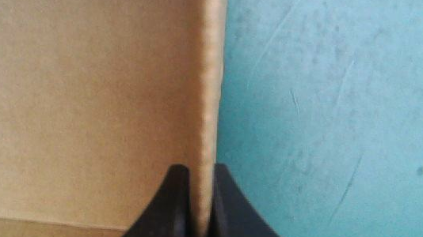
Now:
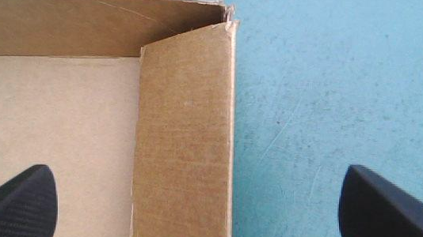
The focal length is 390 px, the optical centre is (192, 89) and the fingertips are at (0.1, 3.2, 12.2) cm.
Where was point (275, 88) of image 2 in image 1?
out of view
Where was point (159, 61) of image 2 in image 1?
out of view
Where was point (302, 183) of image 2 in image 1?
[326, 87]
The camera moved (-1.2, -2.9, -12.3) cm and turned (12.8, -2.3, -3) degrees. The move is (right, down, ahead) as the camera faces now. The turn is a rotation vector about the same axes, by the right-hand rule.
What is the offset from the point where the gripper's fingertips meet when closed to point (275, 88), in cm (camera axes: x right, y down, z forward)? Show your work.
Match in image 1: out of view, so can't triangulate
Estimated depth ≈ 33.7 cm
Right of the camera = (x - centre x) * depth / focal length = (275 - 192) * 33.7 / 390 = 7.2 cm
Down from the camera = (y - centre y) * depth / focal length = (88 - 89) * 33.7 / 390 = -0.1 cm
From the fingertips = (right, down, depth) - fingertips = (7.2, -0.1, 33.7) - (0.1, 3.2, 12.2) = (7.1, -3.3, 21.5) cm
Between the fingers? no
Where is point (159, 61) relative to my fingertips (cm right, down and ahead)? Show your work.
Match in image 1: out of view, so can't triangulate
Estimated depth ≈ 29.0 cm
Right of the camera = (x - centre x) * depth / focal length = (159 - 192) * 29.0 / 390 = -2.5 cm
Down from the camera = (y - centre y) * depth / focal length = (61 - 89) * 29.0 / 390 = -2.1 cm
From the fingertips = (right, down, depth) - fingertips = (-2.5, -2.1, 29.0) - (0.1, 3.2, 12.2) = (-2.6, -5.3, 16.8) cm
Between the fingers? no
